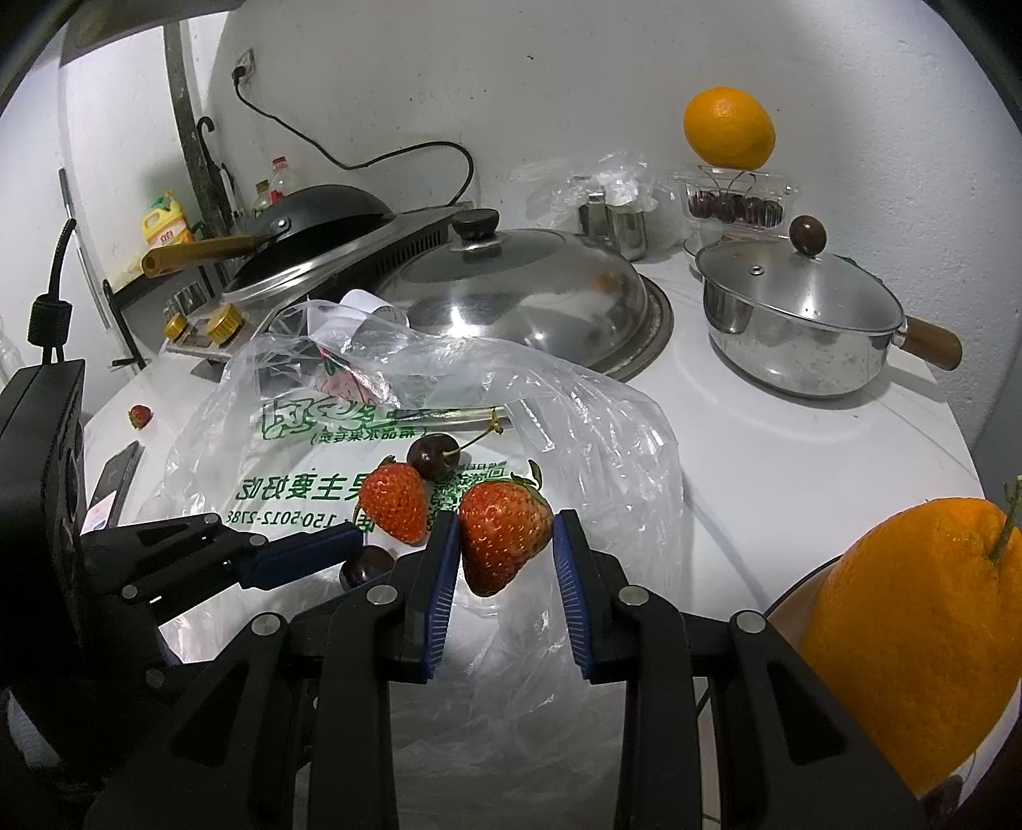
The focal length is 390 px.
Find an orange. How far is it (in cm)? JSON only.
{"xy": [729, 131], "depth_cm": 23.7}
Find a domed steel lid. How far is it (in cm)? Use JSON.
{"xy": [555, 292], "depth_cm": 27.7}
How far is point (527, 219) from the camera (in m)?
0.557
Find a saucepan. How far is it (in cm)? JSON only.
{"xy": [796, 315], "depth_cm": 16.8}
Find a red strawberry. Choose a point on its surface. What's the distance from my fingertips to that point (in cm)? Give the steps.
Where the fingertips would meet: at (508, 525), depth ~ 12.9 cm
Red strawberry: at (505, 517), depth ~ 11.5 cm
Ahead = object depth - fingertip depth = 11.5 - 12.9 = -1.4 cm
Right of the fingertips ~ -0.1 cm
Down from the fingertips ~ -0.7 cm
Distance = sqrt(ahead**2 + right**2 + down**2) = sqrt((-1.4)**2 + (-0.1)**2 + (-0.7)**2) = 1.6 cm
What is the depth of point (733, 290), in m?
0.201
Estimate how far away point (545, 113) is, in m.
0.430
